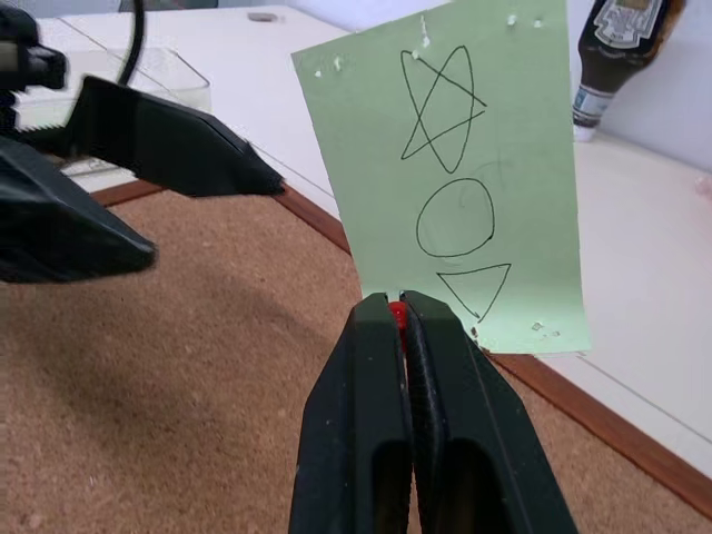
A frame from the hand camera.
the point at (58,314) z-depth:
0.199 m
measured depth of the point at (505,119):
0.128 m
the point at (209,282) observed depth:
0.228 m
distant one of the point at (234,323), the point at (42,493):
The point at (234,323)
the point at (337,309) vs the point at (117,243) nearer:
The point at (117,243)
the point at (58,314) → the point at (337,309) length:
0.130 m
